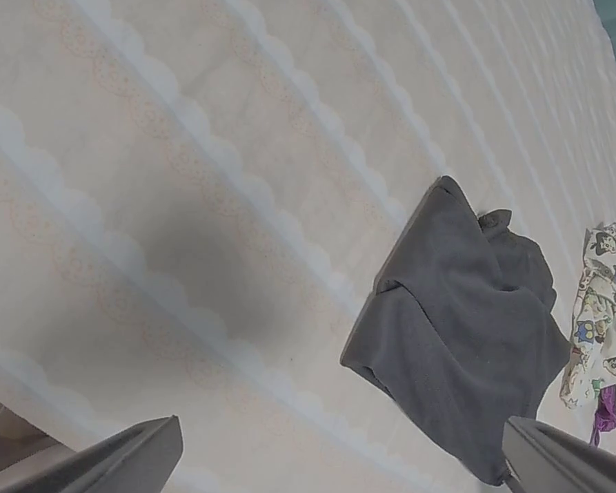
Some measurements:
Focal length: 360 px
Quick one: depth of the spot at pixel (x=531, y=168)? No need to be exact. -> 41 cm
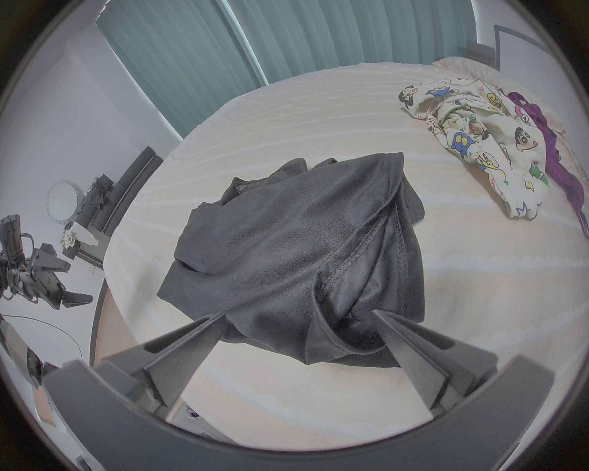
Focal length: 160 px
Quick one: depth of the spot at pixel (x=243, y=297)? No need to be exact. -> 14 cm
